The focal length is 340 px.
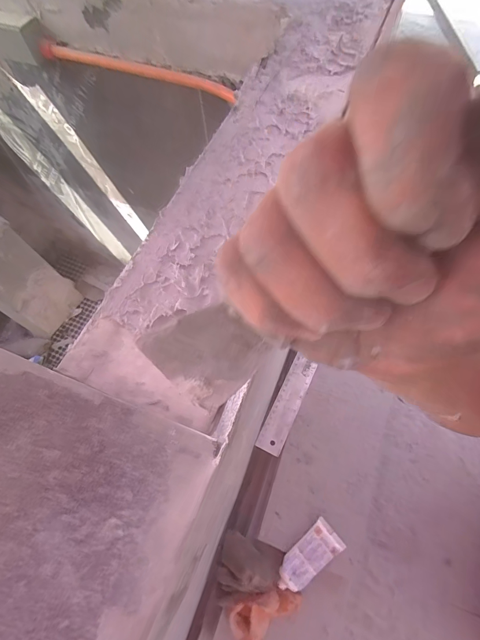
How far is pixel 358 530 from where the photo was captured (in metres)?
0.472

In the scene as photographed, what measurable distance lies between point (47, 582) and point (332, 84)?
567 mm

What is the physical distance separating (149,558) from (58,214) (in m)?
1.599

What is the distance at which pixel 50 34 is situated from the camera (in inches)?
29.09

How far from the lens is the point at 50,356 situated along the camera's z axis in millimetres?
1497

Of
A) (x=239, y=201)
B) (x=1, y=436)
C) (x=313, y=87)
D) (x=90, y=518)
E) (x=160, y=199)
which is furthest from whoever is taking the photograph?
(x=160, y=199)

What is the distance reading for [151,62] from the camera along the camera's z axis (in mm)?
701

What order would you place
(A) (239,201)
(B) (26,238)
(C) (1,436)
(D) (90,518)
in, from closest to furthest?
(D) (90,518) < (C) (1,436) < (A) (239,201) < (B) (26,238)

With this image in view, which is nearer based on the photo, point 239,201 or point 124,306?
point 124,306

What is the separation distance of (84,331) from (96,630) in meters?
0.191

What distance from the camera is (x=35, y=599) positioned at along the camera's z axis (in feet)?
0.589

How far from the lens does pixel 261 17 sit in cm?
55.7

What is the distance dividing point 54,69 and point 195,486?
1017mm

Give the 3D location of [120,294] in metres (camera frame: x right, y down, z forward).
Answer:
(-0.104, -0.022, 0.294)

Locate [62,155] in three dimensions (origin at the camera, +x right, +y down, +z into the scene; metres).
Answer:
(-0.593, -0.550, 1.133)

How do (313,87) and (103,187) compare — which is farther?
(103,187)

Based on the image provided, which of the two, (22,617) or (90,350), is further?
(90,350)

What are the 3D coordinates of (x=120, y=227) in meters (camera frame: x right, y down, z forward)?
(-0.477, -0.367, 1.347)

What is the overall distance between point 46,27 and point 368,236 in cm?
99.0

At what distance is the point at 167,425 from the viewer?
0.221 metres

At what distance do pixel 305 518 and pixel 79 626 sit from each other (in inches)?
14.65

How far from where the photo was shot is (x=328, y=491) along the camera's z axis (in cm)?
49.7

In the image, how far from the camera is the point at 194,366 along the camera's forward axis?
0.166 meters
